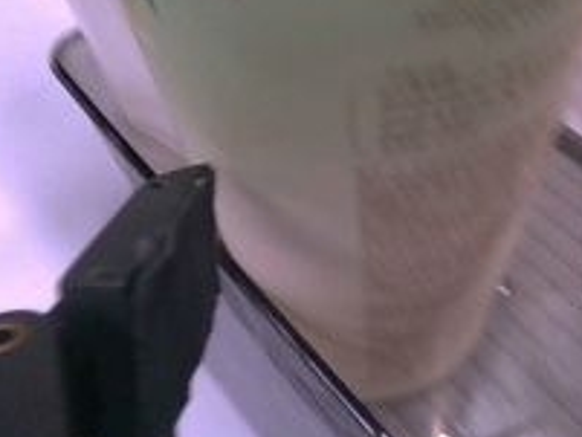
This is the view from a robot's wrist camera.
Q1. how far away is point 461,120 from the camera in this shot
No need to be exact. Write numbers in words.
A1. Eight centimetres.

Q2. Estimate how far from the lens point 123,105 is. No need to be exact. Write numbers in words.
A2. Eighteen centimetres.

Q3. Compute the depth of point 233,230 in camera coordinates. No need to be exact. Write numbers in words.
A3. Thirteen centimetres.

Q4. what is distance between point 317,366 and point 395,201
No need to be exact. Write numbers in words.
A4. Five centimetres.

Q5. how far point 152,169 from point 233,230
No need to be exact. Write numbers in words.
A5. Five centimetres.

Q6. Point 317,366 — depth? No need to be exact. Write numbers in words.
A6. Thirteen centimetres.

Q7. In terms of distance to the camera, which is greater: point 395,201 or point 152,169?
A7. Point 152,169.

Q8. What's the camera depth reading for point 279,230? No need to be exact. Write numbers in words.
A8. Nine centimetres.

